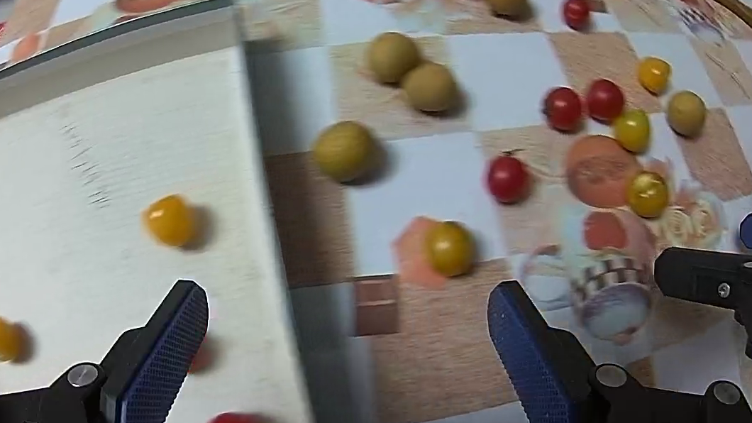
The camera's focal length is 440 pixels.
1. Compare the depth of the yellow fruit at pixel [450, 249] and the white tray. Which is farther?
Options: the white tray | the yellow fruit
the white tray
2. Width across the yellow fruit at pixel [450, 249], please.
1.9 centimeters
3. What is the distance between the yellow fruit at pixel [450, 249] and the yellow cherry tomato at pixel [171, 221], measured point to point?
Options: 11.3 centimeters | 2.7 centimeters | 23.2 centimeters | 5.5 centimeters
11.3 centimeters
4. What distance is the yellow cherry tomato at pixel [171, 221] from the camera at?
Options: 16.8 centimeters | 34.3 centimeters
16.8 centimeters
